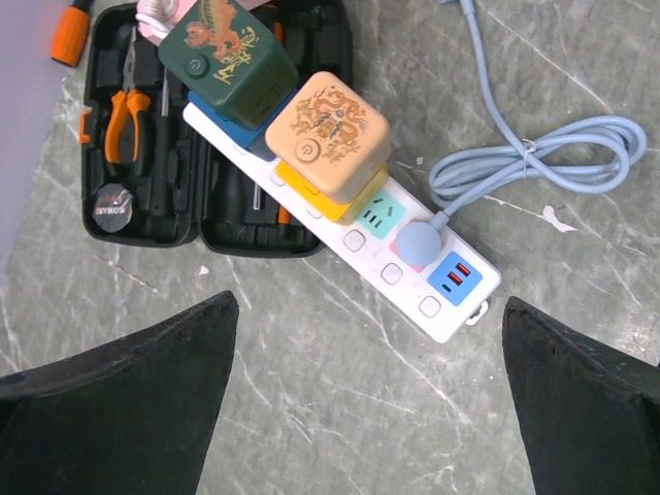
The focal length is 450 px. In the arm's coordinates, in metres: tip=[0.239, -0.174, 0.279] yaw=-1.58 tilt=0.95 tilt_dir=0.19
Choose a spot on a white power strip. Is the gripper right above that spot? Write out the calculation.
White power strip: at (438, 293)
Spot straight below the gripper: (454, 282)
Gap right in the picture ≈ -0.013 m
Gap up in the picture ≈ -0.009 m
Picture right, in the arm's axes = (cos(yaw), sin(yaw)) = (cos(-1.58), sin(-1.58)) = (-0.009, -1.000)
Picture up, in the arm's axes = (-sin(yaw), cos(yaw)) = (1.000, -0.009)
Move = gap right × picture right + gap up × picture up = -0.013 × (-0.009, -1.000) + (-0.009) × (1.000, -0.009) = (-0.009, 0.013) m
Target = tip + move = (0.239, -0.174) + (-0.009, 0.013) = (0.230, -0.161) m
Length of the move = √((-0.009)² + 0.013²) = 0.016 m
Lined up (within 0.02 m)? 0.016 < 0.02, so yes
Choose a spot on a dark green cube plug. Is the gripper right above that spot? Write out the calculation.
Dark green cube plug: at (220, 51)
Spot straight below the gripper: (454, 282)
Gap right in the picture ≈ -0.115 m
Gap up in the picture ≈ 0.135 m
Picture right, in the arm's axes = (cos(yaw), sin(yaw)) = (cos(-1.58), sin(-1.58)) = (-0.009, -1.000)
Picture up, in the arm's axes = (-sin(yaw), cos(yaw)) = (1.000, -0.009)
Move = gap right × picture right + gap up × picture up = -0.115 × (-0.009, -1.000) + 0.135 × (1.000, -0.009) = (0.136, 0.114) m
Target = tip + move = (0.239, -0.174) + (0.136, 0.114) = (0.375, -0.060) m
Length of the move = √(0.136² + 0.114²) = 0.177 m
Lined up (within 0.02 m)? 0.177 ≥ 0.02, so no
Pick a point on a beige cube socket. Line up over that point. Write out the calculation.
Beige cube socket: at (329, 136)
Spot straight below the gripper: (454, 282)
Gap right in the picture ≈ -0.054 m
Gap up in the picture ≈ 0.087 m
Picture right, in the arm's axes = (cos(yaw), sin(yaw)) = (cos(-1.58), sin(-1.58)) = (-0.009, -1.000)
Picture up, in the arm's axes = (-sin(yaw), cos(yaw)) = (1.000, -0.009)
Move = gap right × picture right + gap up × picture up = -0.054 × (-0.009, -1.000) + 0.087 × (1.000, -0.009) = (0.087, 0.053) m
Target = tip + move = (0.239, -0.174) + (0.087, 0.053) = (0.326, -0.121) m
Length of the move = √(0.087² + 0.053²) = 0.102 m
Already lined up (within 0.02 m)? 0.102 ≥ 0.02, so no
